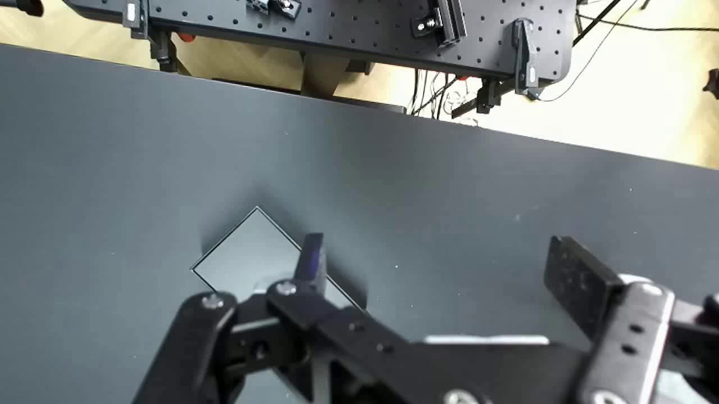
- Judging by depth only, is the surface at x=605, y=18 nearer to the viewer than the black box @ x=256, y=256?
[A] No
[B] Yes
- A
- Judging by depth only, is the surface at x=590, y=64 nearer to the viewer than the surface at x=150, y=115?
[A] Yes
[B] No
- B
- Judging by depth only, is the surface at x=182, y=25 nearer to the viewer than the surface at x=452, y=86?
[A] Yes
[B] No
- A
- Judging by depth only, is the surface at x=637, y=67 nearer to the viewer than the surface at x=688, y=300?
[A] Yes
[B] No
- B
